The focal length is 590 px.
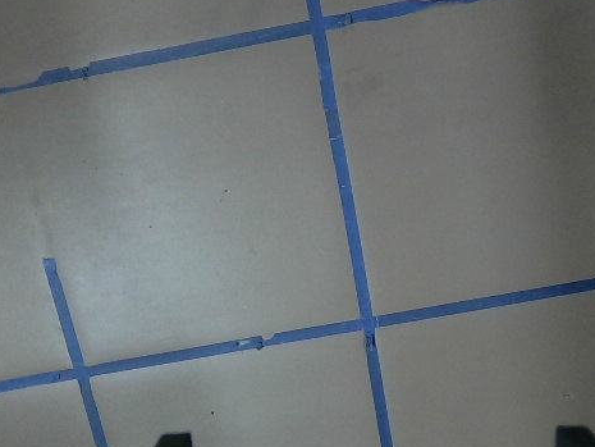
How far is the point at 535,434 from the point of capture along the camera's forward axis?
1.663 ft

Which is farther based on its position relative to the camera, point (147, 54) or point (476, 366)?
point (476, 366)

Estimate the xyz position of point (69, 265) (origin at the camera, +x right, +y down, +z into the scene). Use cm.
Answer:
(-18.5, 3.4, 49.3)

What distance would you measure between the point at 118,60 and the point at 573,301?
412 millimetres

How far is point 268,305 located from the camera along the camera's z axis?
49.3 centimetres

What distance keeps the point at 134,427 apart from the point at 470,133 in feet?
1.234

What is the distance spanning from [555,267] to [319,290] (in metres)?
0.196

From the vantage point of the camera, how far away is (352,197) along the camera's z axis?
0.470 m

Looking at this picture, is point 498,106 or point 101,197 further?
point 101,197

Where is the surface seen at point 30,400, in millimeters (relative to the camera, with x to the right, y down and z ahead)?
(-229, 152, 520)

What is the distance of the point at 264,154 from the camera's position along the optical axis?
1.530ft

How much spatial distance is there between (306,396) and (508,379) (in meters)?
0.174

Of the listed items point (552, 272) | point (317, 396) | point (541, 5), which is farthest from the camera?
point (317, 396)

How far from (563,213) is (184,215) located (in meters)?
0.305

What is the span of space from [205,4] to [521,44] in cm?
24.0

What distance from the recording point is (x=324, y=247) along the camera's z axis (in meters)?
0.480

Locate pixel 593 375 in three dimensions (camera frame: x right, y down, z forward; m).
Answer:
(0.253, 0.131, 0.493)

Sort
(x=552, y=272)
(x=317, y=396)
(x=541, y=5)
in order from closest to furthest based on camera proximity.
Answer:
(x=541, y=5) → (x=552, y=272) → (x=317, y=396)

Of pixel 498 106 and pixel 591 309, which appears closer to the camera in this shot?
pixel 498 106

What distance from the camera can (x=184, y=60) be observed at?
454mm

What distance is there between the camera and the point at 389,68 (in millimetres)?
448

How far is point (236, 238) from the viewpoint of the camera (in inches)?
18.97

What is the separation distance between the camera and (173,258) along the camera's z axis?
488mm
